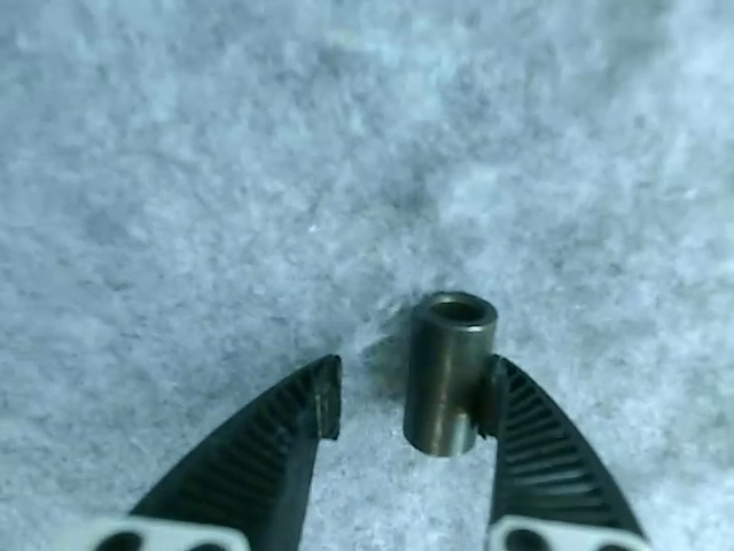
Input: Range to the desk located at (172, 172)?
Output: From the viewpoint of this photo, the desk located at (172, 172) is 10.7cm away.
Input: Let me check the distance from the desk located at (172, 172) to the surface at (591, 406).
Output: Between the desk located at (172, 172) and the surface at (591, 406), the distance is 11.1cm.
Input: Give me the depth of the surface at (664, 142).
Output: The surface at (664, 142) has a depth from the camera of 10.3cm.
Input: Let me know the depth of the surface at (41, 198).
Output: Measured from the camera, the surface at (41, 198) is 10.9cm away.
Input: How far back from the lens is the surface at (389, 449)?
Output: Measured from the camera, the surface at (389, 449) is 13.5cm away.
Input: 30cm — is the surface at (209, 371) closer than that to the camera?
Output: Yes
